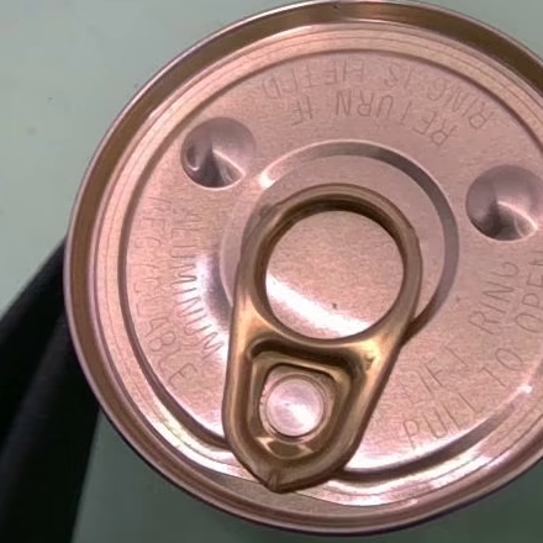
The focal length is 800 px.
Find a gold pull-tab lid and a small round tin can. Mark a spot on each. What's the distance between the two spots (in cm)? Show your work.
Gold pull-tab lid: at (293, 460), depth ≈ 7.9 cm
Small round tin can: at (347, 257), depth ≈ 8.5 cm
Gap across the image ≈ 2.1 cm
Depth gap = 8.5 - 7.9 = 0.6 cm
Total distance = sqrt(gap across the image^2 + depth gap^2) = sqrt(2.1^2 + 0.6^2) = 2.2 cm
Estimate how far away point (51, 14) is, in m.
0.14
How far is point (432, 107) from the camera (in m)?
0.09
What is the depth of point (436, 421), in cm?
8.0
